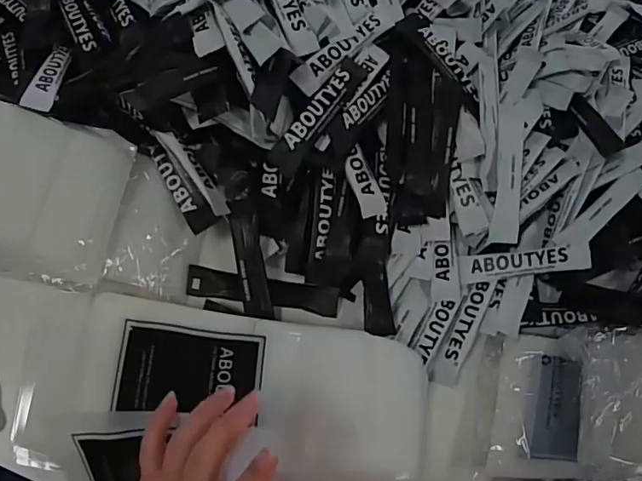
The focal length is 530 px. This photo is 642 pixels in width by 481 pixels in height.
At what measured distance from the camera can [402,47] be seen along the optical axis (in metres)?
0.437

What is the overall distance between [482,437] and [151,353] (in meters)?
0.274

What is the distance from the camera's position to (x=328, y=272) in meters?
0.412

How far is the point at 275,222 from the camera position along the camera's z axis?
0.414 meters

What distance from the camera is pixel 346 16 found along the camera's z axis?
0.419m

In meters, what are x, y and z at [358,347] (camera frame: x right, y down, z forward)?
(0.027, 0.076, 0.367)

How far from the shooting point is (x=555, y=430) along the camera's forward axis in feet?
1.217

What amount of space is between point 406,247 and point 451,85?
0.476 feet

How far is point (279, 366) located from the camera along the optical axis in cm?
35.7

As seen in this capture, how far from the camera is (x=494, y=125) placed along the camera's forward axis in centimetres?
42.7

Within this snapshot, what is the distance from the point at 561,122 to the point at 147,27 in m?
0.375

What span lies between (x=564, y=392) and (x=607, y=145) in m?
0.215

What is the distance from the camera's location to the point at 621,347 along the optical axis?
0.374 m

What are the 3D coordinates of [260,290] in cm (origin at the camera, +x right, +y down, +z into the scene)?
(-4.7, 3.9, 40.1)

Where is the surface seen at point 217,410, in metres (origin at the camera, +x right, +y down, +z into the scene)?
(-0.055, 0.094, 0.271)

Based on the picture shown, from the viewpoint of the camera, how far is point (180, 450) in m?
0.262
